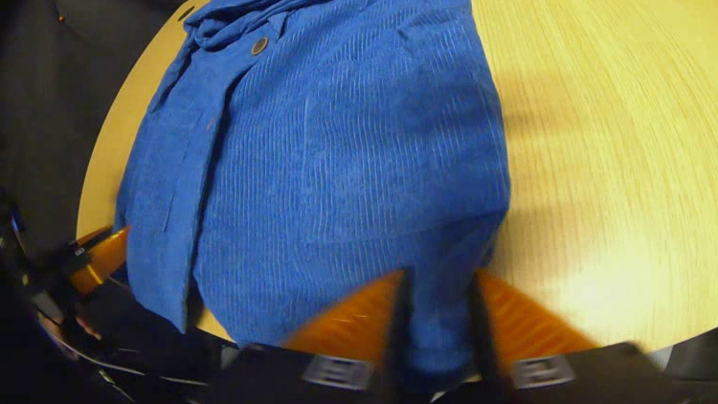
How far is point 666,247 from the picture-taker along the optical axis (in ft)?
0.307

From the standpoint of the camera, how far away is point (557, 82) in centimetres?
14.2

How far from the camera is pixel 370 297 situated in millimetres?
126

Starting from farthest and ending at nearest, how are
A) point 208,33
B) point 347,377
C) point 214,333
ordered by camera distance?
point 208,33 > point 214,333 > point 347,377

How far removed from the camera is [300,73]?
0.720 ft

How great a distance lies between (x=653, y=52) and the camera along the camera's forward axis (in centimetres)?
11.2

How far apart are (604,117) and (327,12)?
0.238m

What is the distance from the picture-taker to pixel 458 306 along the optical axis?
0.421ft

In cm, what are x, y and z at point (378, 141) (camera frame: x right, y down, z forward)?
(1.1, -4.0, 17.4)

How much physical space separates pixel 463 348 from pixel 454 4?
0.847 ft

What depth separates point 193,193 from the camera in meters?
0.194

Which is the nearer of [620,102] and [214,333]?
[620,102]

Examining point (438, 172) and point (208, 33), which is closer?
point (438, 172)

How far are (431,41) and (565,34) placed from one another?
0.100 metres

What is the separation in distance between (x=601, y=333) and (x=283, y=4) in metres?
0.402

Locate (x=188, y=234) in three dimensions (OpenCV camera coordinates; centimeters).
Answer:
(-12.0, 2.8, 18.7)

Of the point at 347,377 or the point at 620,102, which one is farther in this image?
the point at 620,102

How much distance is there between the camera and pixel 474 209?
0.466 feet

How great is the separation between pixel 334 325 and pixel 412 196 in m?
0.084

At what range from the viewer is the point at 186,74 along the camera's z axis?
0.315 meters

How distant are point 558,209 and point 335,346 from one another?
122mm

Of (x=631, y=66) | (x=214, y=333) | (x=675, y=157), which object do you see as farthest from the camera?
(x=214, y=333)

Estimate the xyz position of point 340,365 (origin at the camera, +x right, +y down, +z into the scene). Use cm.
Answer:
(-0.9, 5.4, 7.8)
